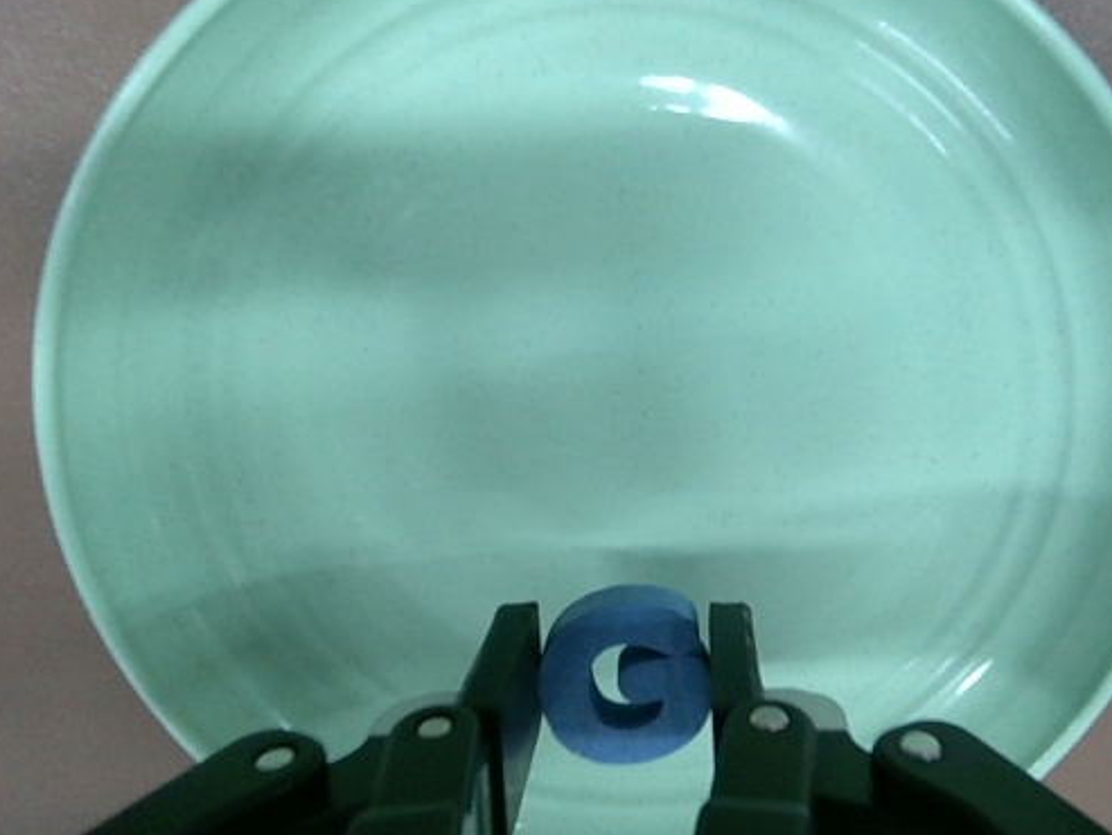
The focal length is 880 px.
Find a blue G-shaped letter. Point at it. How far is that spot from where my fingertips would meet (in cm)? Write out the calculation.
Where the fingertips would meet: pixel (622, 651), depth ~ 16.4 cm
Blue G-shaped letter: pixel (623, 675), depth ~ 15.3 cm
Forward = object depth - fingertip depth = 15.3 - 16.4 = -1.1 cm
Right of the fingertips ~ 0.1 cm
Down from the fingertips ~ 0.0 cm
Total distance = sqrt(forward**2 + right**2 + down**2) = sqrt((-1.1)**2 + 0.1**2 + 0.0**2) = 1.1 cm
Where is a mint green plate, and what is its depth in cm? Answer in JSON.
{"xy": [632, 240], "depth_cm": 16.1}
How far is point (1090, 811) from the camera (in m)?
0.195
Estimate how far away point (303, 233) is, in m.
0.160
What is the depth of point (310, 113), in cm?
15.2
